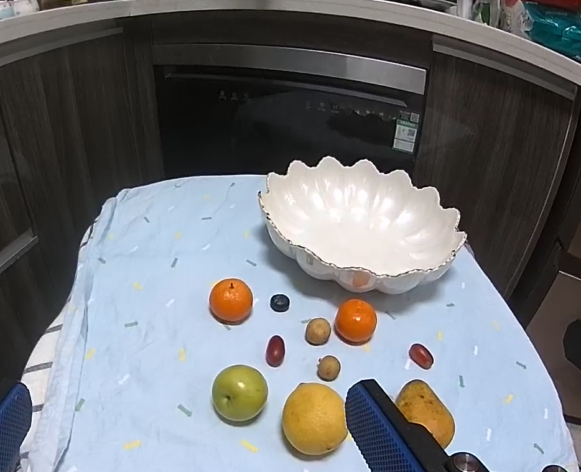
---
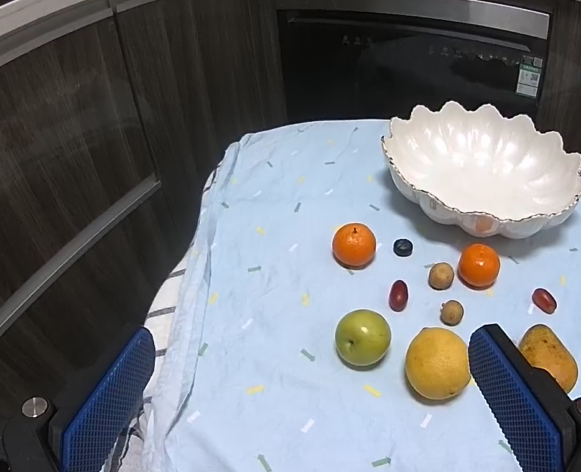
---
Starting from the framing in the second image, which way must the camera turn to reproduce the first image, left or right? right
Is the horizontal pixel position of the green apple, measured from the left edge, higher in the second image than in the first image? yes
